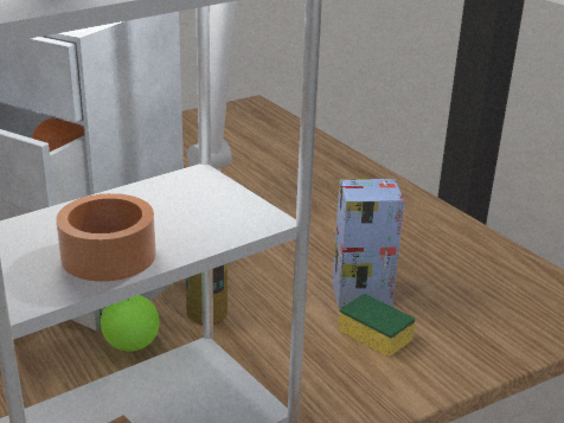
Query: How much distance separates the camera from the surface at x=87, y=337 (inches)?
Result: 47.4 inches
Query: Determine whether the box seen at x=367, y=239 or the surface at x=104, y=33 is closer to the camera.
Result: the surface at x=104, y=33
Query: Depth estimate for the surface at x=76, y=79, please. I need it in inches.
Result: 40.5 inches
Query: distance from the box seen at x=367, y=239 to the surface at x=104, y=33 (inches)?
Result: 19.0 inches
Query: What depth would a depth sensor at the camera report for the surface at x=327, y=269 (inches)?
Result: 54.9 inches
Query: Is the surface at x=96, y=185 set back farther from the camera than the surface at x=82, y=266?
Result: yes
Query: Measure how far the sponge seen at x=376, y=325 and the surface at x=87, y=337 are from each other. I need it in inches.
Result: 16.6 inches
